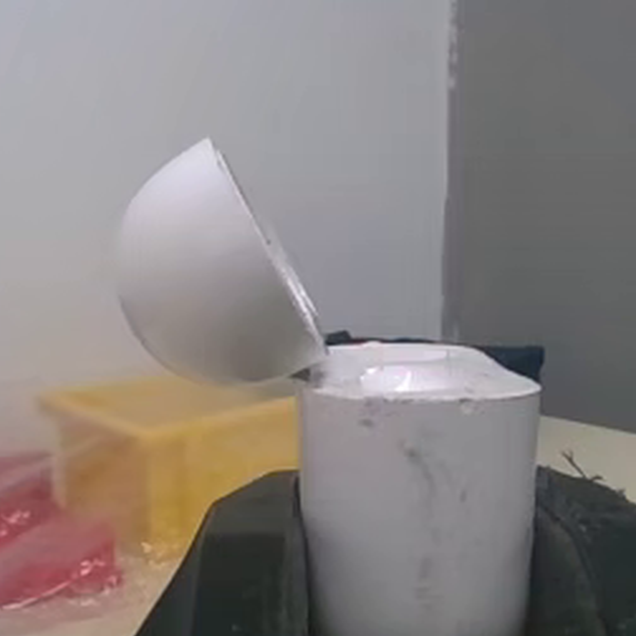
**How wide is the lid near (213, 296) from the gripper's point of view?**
Approximately 1.5 centimeters

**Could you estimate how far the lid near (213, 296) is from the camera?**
Approximately 8.2 centimeters

